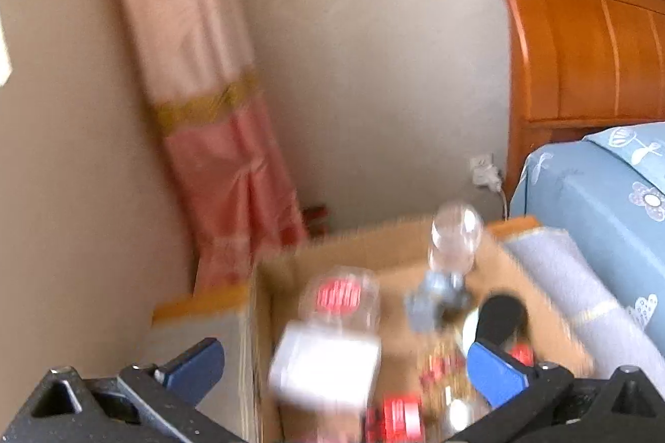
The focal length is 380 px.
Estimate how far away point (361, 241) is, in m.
0.413
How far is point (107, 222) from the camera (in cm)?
46.9
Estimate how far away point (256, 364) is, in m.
0.285
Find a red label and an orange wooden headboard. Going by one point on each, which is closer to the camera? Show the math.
Red label: at (340, 295), depth ≈ 36.1 cm
Orange wooden headboard: at (615, 42), depth ≈ 78.4 cm
Comparison: 36.1 < 78.4
Closer to the camera: red label
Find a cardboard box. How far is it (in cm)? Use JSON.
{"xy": [393, 252], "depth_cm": 43.0}
